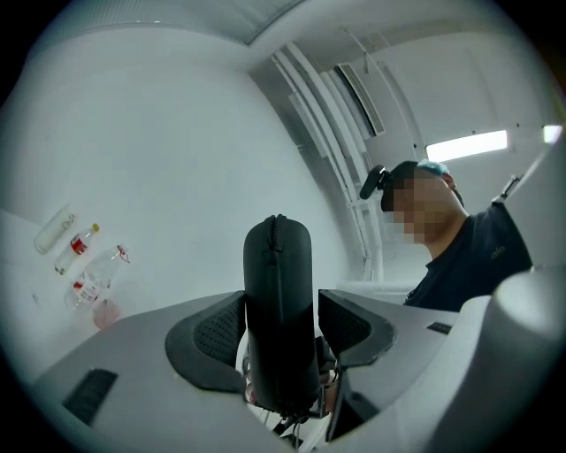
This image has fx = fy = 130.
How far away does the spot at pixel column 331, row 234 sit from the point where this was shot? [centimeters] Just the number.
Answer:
170
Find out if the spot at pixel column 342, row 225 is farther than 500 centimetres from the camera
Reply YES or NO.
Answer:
NO
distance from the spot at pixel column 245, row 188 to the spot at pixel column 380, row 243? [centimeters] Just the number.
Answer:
200
